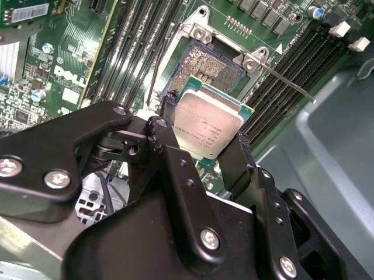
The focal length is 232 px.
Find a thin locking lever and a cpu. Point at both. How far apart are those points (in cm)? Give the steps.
Thin locking lever: at (287, 79), depth ~ 18.7 cm
Cpu: at (208, 122), depth ~ 14.4 cm
Difference across the image ~ 7.8 cm
Depth difference = 18.7 - 14.4 = 4.3 cm
Distance = sqrt(difference across the image**2 + depth difference**2) = sqrt(7.8**2 + 4.3**2) = 8.9 cm
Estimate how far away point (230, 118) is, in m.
0.143
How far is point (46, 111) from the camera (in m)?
0.215
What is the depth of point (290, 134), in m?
0.210
